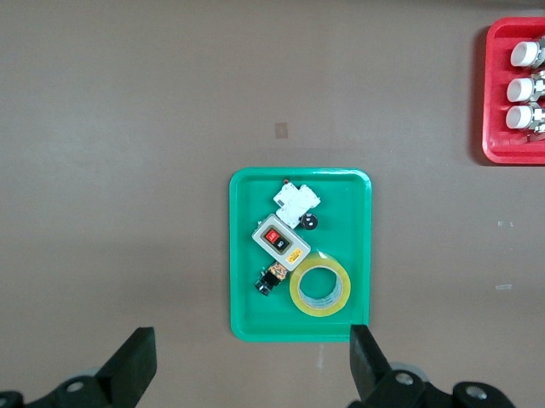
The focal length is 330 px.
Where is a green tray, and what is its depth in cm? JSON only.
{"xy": [261, 318], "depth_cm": 65.4}
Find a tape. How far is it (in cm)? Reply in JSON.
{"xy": [328, 305], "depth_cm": 61.2}
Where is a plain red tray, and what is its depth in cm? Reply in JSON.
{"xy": [506, 146], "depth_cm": 63.0}
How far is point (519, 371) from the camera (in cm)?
66.5
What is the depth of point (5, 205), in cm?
63.4
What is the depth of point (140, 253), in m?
0.64
